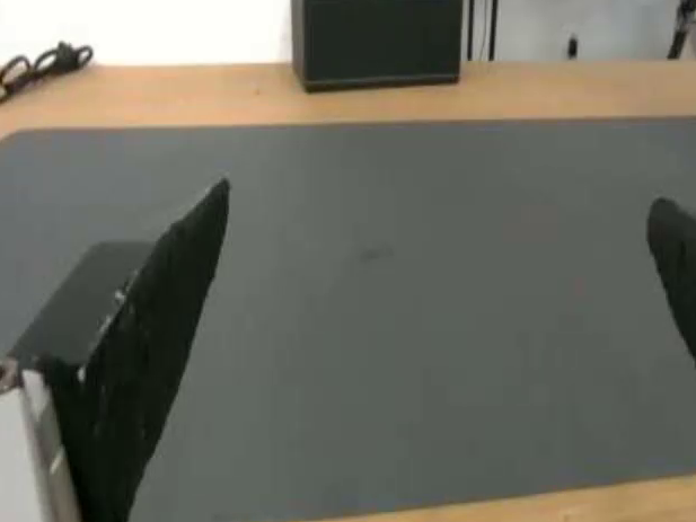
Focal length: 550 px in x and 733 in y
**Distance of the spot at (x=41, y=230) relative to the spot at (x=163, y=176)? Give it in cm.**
Approximately 10.2 cm.

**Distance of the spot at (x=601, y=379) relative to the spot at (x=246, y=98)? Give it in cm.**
Approximately 50.1 cm.

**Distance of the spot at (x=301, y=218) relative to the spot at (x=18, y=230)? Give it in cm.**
Approximately 19.6 cm.

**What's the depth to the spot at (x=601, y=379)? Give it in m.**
Its depth is about 0.273 m.

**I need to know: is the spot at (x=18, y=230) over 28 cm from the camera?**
Yes

